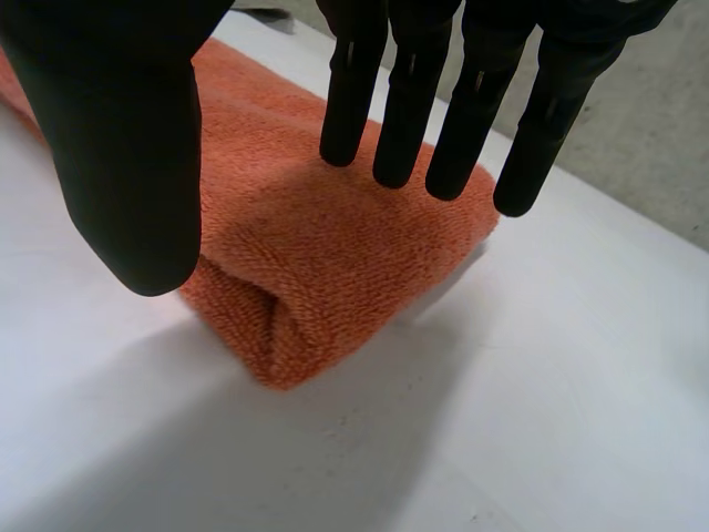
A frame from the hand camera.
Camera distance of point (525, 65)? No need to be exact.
57 centimetres

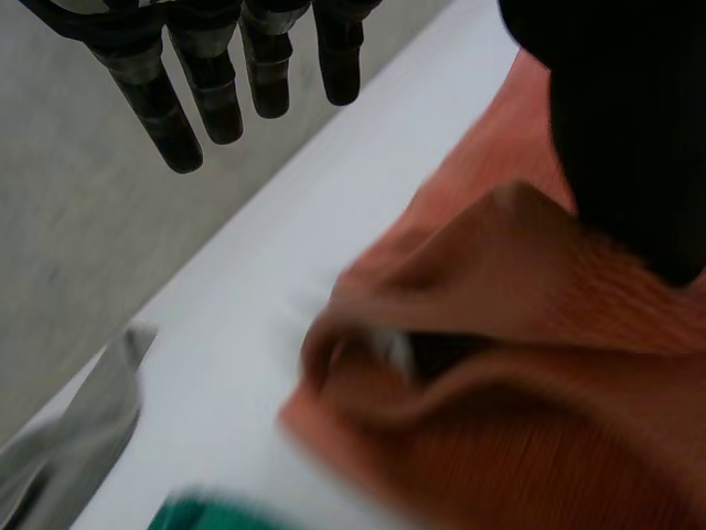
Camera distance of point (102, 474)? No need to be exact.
28 centimetres

